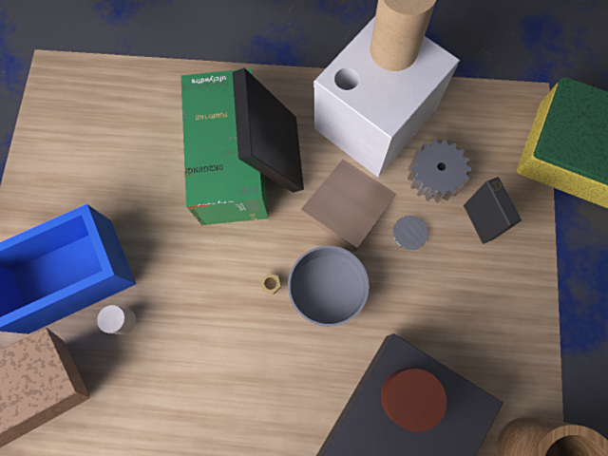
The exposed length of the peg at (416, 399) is 1 in.
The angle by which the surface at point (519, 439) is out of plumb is 2 degrees.
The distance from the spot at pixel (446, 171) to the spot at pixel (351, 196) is 3 in.
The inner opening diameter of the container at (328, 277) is 2 in.
